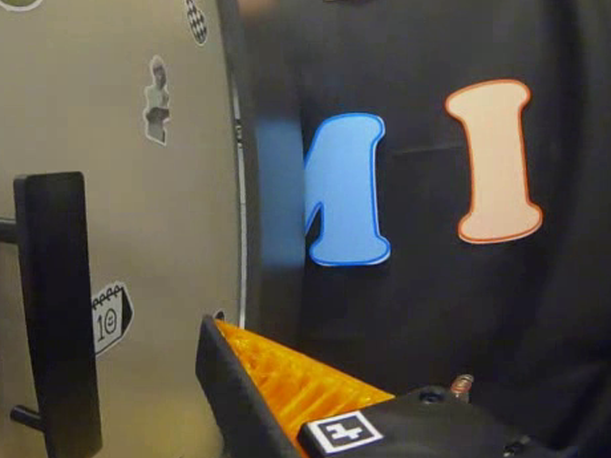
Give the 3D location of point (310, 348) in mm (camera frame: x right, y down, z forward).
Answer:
(28, 263, 835)

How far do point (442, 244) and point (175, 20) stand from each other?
632 mm

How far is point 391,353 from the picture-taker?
808 millimetres

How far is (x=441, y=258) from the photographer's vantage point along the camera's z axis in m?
0.765

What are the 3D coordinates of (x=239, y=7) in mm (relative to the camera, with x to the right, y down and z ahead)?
(-45, -234, 359)

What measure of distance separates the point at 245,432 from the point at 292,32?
77.3 centimetres

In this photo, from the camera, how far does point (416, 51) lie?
70.2 centimetres

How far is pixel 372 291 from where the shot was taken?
2.617 feet

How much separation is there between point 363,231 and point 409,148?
0.587 feet

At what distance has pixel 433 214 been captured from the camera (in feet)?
2.474

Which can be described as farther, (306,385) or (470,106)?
(470,106)

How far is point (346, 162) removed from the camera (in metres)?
0.754

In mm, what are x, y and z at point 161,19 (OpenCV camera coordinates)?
(-85, -159, 245)

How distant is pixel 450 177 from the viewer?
736mm

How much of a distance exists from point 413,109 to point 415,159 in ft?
0.314

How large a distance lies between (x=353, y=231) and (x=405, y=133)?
0.209m

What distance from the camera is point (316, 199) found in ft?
2.536

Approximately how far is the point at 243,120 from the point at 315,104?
40.5 centimetres

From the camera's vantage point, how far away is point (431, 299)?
0.779 metres
